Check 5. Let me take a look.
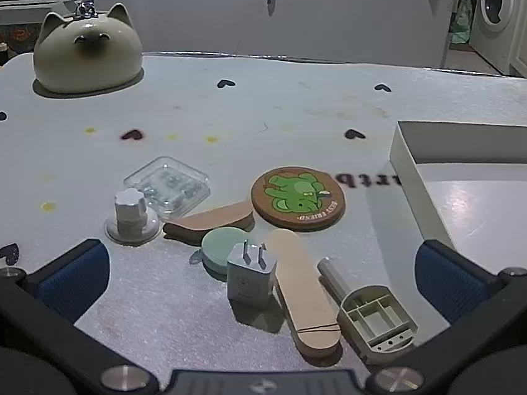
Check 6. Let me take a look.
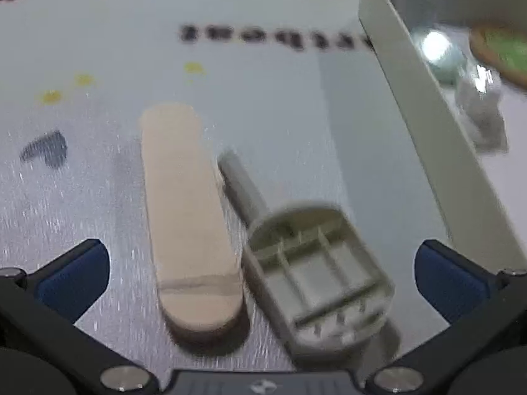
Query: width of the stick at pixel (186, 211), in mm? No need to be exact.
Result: 34 millimetres
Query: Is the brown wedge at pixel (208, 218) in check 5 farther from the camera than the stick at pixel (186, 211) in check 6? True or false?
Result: True
